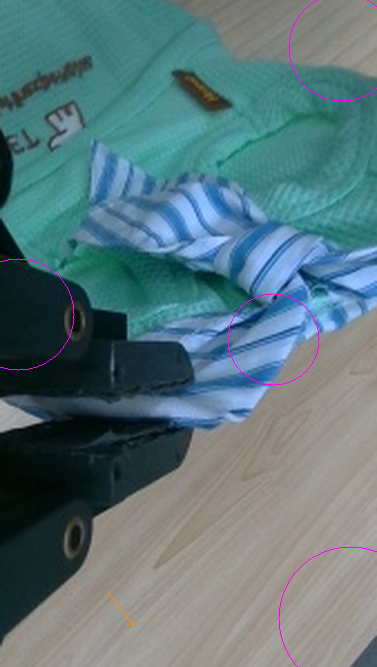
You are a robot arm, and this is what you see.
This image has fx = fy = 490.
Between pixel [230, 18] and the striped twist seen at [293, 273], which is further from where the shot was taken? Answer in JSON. {"answer": "pixel [230, 18]"}
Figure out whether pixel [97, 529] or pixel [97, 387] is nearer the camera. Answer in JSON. {"answer": "pixel [97, 387]"}
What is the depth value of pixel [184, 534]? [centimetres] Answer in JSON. {"answer_cm": 26.9}
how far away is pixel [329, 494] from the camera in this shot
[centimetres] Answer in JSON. {"answer_cm": 31.2}
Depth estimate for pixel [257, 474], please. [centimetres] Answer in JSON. {"answer_cm": 28.7}
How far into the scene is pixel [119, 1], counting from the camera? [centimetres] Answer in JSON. {"answer_cm": 22.8}
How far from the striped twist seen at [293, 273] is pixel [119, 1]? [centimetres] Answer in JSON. {"answer_cm": 19.7}
